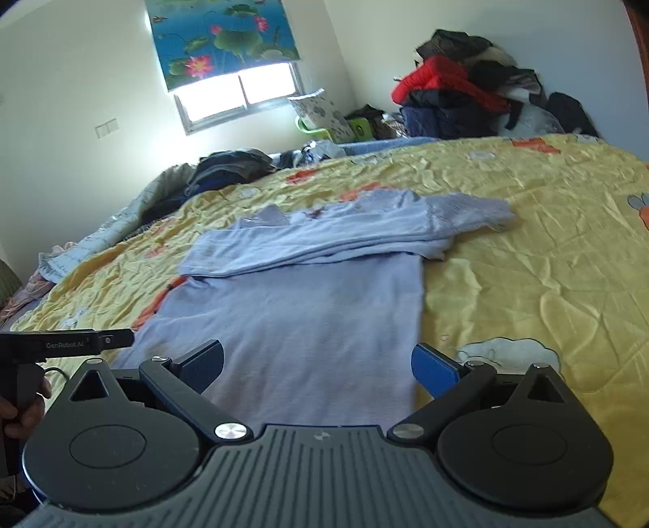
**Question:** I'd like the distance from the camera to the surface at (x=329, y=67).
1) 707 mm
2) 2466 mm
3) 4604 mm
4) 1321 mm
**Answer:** 2

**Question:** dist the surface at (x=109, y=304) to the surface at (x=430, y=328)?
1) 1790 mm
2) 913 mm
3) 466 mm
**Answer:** 3

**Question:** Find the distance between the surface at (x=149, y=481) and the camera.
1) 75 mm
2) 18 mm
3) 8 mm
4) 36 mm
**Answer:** 4

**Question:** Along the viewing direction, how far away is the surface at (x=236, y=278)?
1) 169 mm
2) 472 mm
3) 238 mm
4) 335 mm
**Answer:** 4

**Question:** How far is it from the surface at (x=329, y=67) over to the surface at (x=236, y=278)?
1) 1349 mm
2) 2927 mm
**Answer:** 2

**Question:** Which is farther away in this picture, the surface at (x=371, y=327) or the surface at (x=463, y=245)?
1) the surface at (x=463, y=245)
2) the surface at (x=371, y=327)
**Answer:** 1

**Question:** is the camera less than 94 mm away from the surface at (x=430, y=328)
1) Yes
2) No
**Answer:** 2

